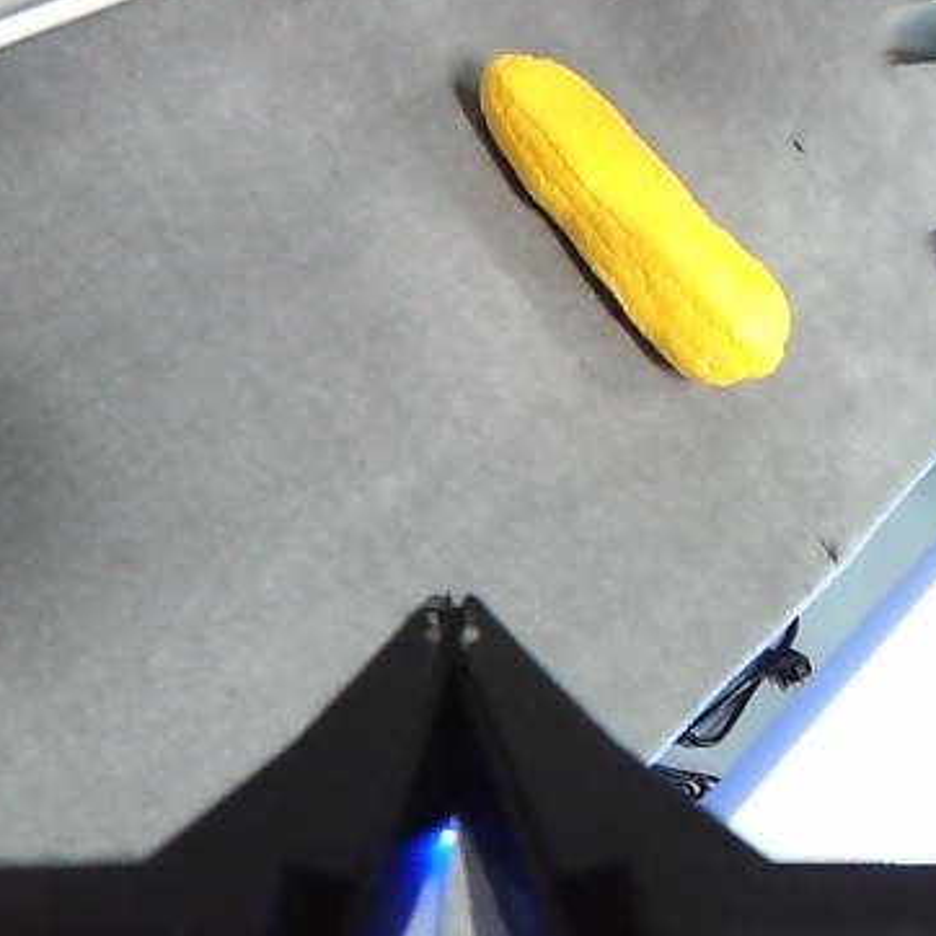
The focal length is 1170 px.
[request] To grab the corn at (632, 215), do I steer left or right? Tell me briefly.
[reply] Right, judging by the image.
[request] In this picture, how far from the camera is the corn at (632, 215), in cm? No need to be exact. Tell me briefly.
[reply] Close to 37 centimetres.
